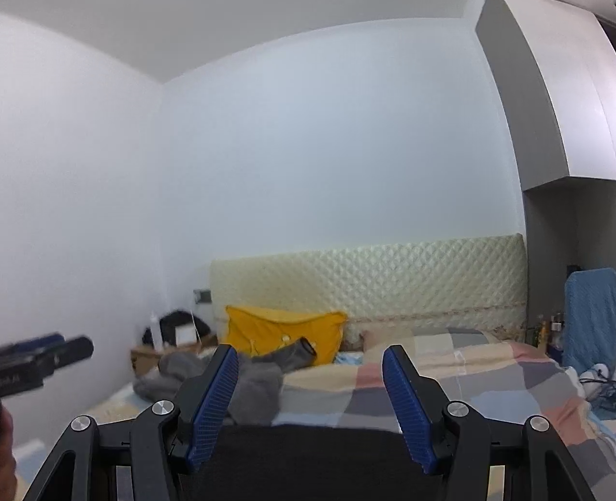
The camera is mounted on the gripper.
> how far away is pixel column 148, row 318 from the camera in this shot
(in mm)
About 1693 mm
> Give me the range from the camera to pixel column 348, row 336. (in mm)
About 1422 mm
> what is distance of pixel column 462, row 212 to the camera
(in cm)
About 135.7 cm
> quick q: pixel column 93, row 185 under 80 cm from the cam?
No
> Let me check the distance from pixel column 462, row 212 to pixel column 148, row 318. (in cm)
About 195.2 cm
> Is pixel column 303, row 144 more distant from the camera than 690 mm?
Yes
